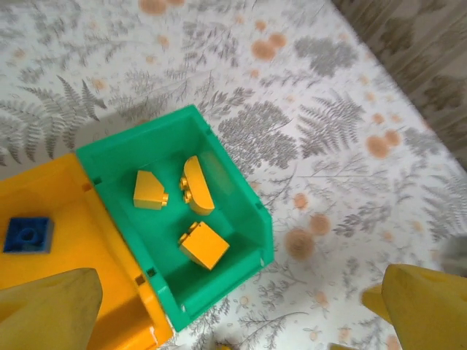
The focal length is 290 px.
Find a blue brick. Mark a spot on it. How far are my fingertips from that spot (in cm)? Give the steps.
Where the fingertips would meet: pixel (241, 279), depth: about 9.4 cm
Blue brick: pixel (28, 233), depth: about 25.9 cm
Forward = object depth - fingertip depth = 25.9 - 9.4 = 16.5 cm
Right of the fingertips: about -19.4 cm
Down from the fingertips: about 1.9 cm
Straight-line distance = sqrt(forward^2 + right^2 + down^2) = sqrt(16.5^2 + (-19.4)^2 + 1.9^2) = 25.5 cm
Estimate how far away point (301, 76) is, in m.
0.459
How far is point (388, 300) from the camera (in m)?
0.091
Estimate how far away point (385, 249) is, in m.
0.384
